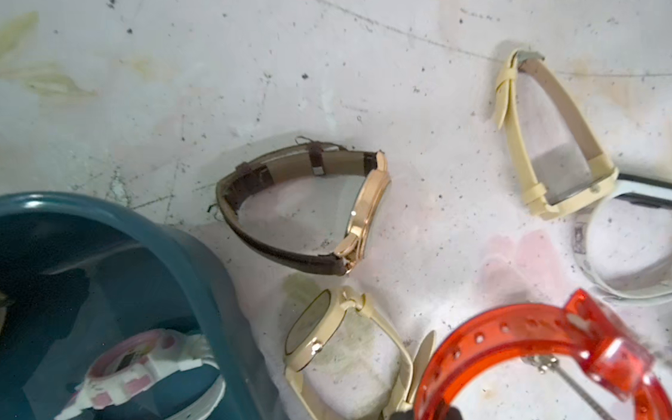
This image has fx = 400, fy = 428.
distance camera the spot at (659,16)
0.188 m.
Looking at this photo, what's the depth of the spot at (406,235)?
0.197 m.
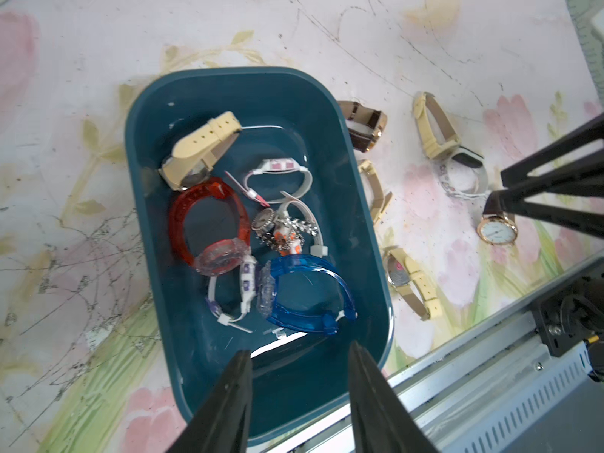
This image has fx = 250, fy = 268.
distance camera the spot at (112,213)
0.212 m.
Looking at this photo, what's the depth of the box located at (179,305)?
0.191 m.
